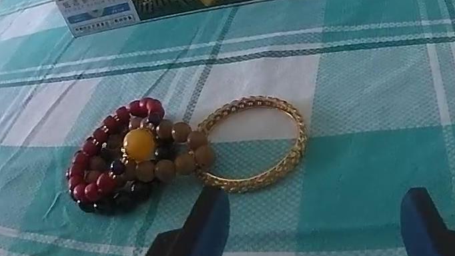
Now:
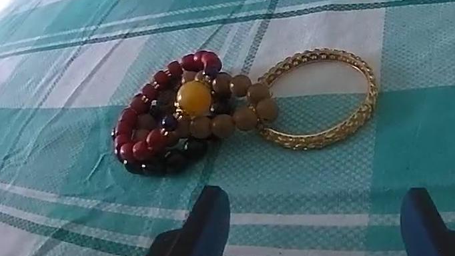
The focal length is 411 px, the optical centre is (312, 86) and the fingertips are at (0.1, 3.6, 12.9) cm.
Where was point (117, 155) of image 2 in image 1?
[71, 194]
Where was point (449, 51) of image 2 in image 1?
[377, 96]
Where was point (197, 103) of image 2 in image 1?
[141, 149]
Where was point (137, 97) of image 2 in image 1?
[89, 140]
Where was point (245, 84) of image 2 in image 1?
[186, 130]
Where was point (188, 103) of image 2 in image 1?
[133, 149]
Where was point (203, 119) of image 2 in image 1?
[147, 164]
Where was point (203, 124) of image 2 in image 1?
[147, 168]
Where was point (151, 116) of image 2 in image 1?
[102, 158]
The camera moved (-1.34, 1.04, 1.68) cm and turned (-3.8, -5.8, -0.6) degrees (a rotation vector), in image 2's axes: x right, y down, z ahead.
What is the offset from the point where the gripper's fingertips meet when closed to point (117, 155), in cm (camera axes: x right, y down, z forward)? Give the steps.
Same point in image 1: (71, 194)
Lens distortion: too large to triangulate
Estimated depth ≈ 19.7 cm
Right of the camera ≈ -10.3 cm
Down from the camera ≈ 3.6 cm
From the fingertips = (right, down, depth) - fingertips = (-10.3, 3.6, 19.7) - (0.1, 3.6, 12.9) = (-10.4, 0.0, 6.8) cm
If I closed now, would that point be between the fingertips? no
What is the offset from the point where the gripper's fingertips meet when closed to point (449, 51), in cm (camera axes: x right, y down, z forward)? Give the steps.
Same point in image 1: (377, 96)
Lens distortion: too large to triangulate
Estimated depth ≈ 21.6 cm
Right of the camera ≈ 7.5 cm
Down from the camera ≈ -1.9 cm
From the fingertips = (right, down, depth) - fingertips = (7.5, -1.9, 21.6) - (0.1, 3.6, 12.9) = (7.4, -5.5, 8.7) cm
If I closed now, would that point be between the fingertips? no
